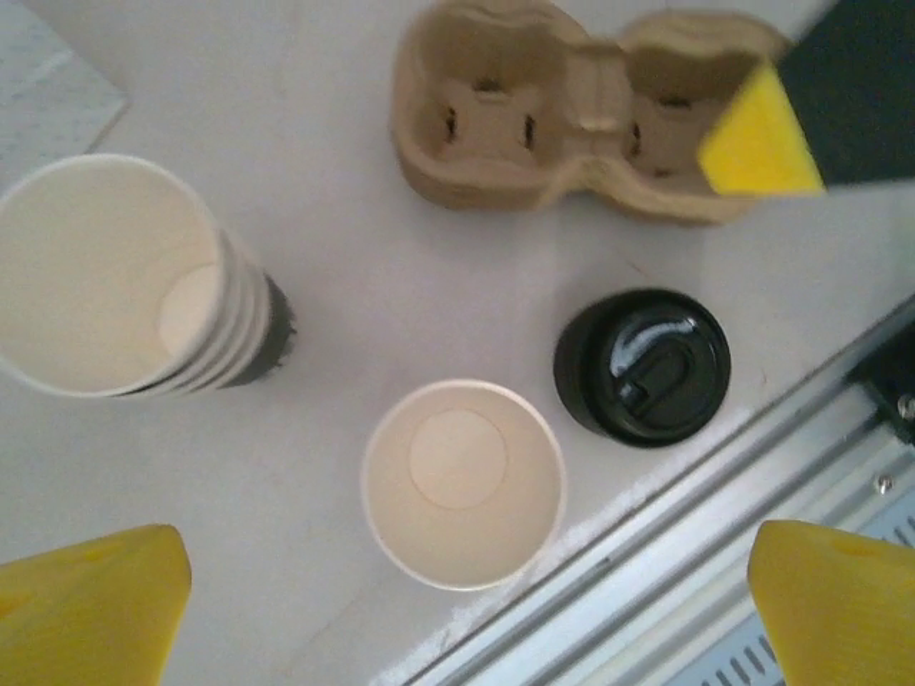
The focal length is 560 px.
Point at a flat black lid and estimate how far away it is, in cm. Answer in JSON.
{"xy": [644, 366], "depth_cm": 29.4}
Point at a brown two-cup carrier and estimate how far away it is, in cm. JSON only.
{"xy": [572, 120], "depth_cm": 29.0}
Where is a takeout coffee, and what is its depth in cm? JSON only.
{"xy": [461, 485], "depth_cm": 33.8}
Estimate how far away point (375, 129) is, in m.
0.368
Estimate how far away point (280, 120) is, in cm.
36.8
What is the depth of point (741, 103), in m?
0.151
